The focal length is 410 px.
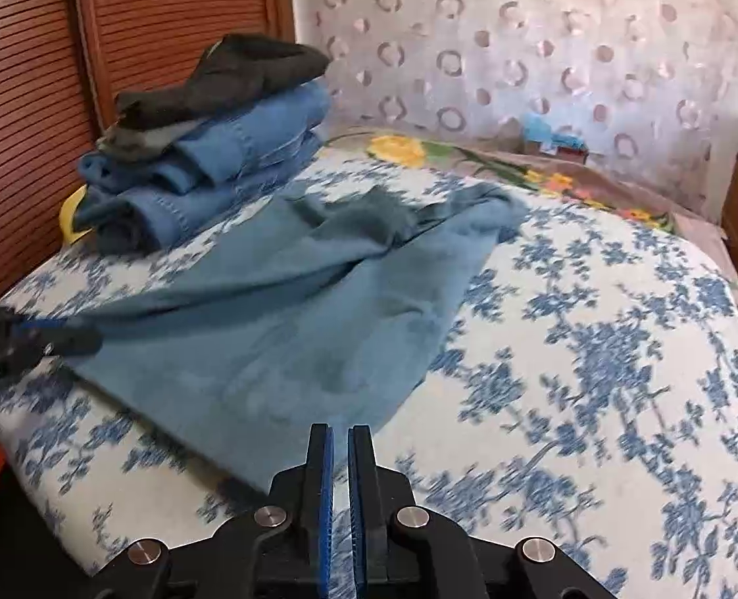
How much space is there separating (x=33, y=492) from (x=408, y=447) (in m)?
0.215

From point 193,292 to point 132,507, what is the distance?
135 mm

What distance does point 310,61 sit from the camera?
0.389 meters

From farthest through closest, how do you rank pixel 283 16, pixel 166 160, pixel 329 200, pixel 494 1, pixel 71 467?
pixel 494 1, pixel 283 16, pixel 329 200, pixel 166 160, pixel 71 467

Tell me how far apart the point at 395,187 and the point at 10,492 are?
0.440 meters

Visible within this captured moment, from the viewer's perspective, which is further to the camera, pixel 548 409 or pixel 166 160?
pixel 166 160

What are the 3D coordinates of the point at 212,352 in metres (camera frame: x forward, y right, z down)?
(0.226, -0.092, 0.030)

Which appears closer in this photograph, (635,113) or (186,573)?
(186,573)

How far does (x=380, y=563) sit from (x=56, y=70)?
1.020 metres

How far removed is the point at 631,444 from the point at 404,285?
0.168 meters

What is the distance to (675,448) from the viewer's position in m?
0.172

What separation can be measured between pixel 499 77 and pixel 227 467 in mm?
2147

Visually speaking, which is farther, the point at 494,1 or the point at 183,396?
the point at 494,1

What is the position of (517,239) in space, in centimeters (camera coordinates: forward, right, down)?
(34.2, 13.2, -5.4)

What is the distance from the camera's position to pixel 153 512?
0.504 feet

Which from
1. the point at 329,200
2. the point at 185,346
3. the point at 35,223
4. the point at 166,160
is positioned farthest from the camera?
the point at 35,223

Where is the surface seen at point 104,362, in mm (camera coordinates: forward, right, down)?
(215, -166, 37)

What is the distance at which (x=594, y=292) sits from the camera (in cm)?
28.4

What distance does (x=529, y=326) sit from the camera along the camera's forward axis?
0.253 m

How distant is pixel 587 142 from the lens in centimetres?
175.3

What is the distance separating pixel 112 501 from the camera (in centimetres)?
15.5

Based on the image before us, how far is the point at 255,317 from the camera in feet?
0.818

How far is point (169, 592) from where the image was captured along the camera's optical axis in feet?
0.177
